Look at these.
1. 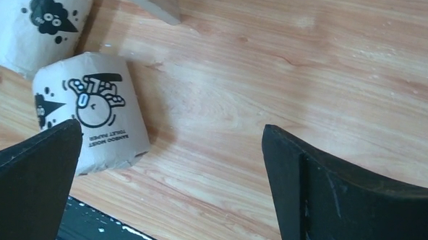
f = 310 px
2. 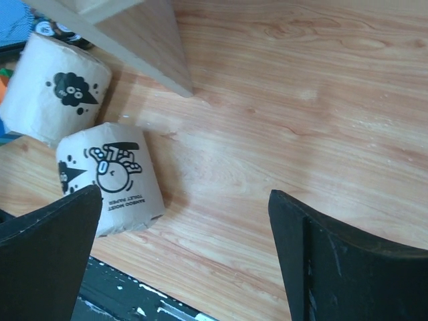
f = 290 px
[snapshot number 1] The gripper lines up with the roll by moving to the left.
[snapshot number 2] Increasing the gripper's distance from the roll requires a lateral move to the right.
